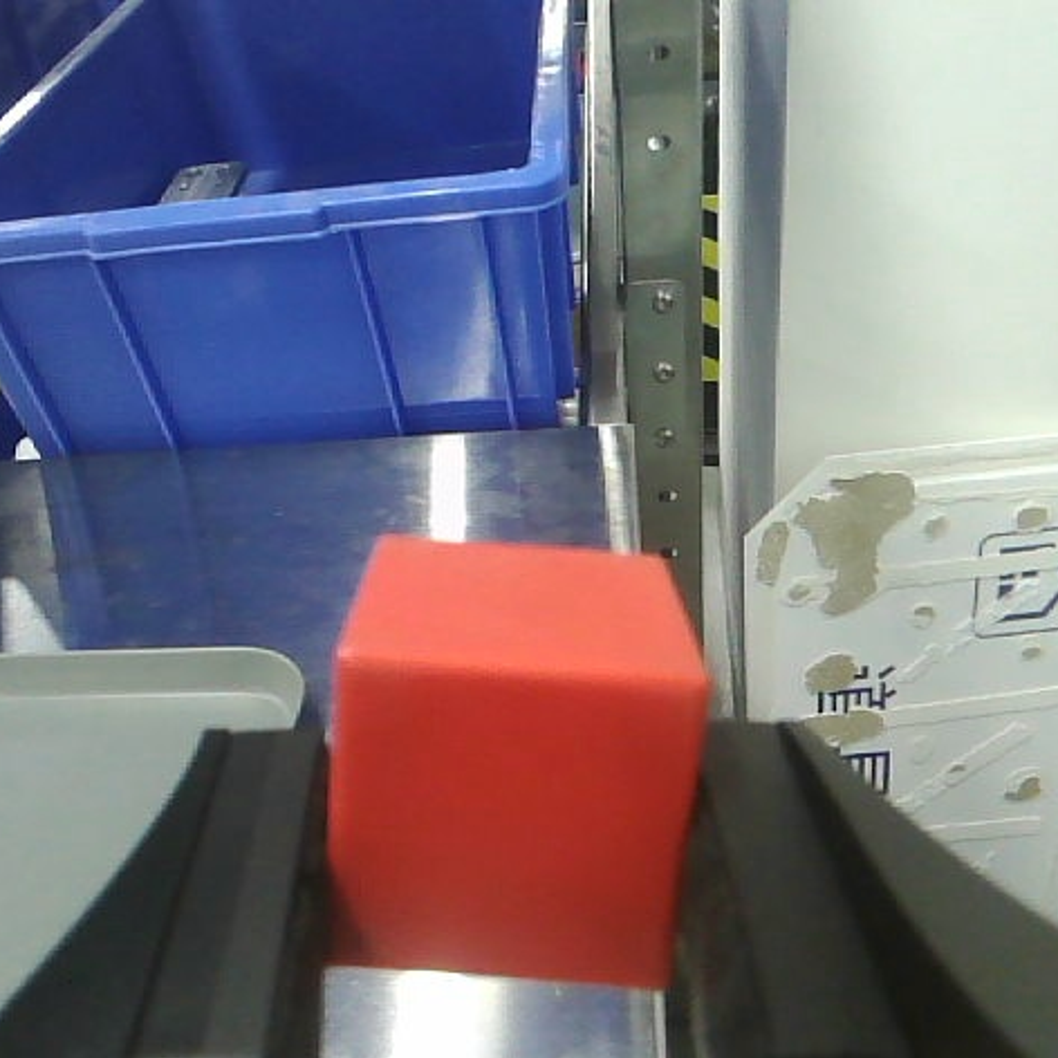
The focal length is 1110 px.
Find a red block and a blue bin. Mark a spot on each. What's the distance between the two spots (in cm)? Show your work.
Red block: pixel (518, 727), depth ~ 9.5 cm
Blue bin: pixel (379, 281), depth ~ 56.4 cm
Difference across the image ~ 14.6 cm
Depth difference = 56.4 - 9.5 = 46.9 cm
Distance = sqrt(difference across the image**2 + depth difference**2) = sqrt(14.6**2 + 46.9**2) = 49.1 cm
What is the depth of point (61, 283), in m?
0.571
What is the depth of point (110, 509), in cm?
57.6
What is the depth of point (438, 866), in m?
0.102
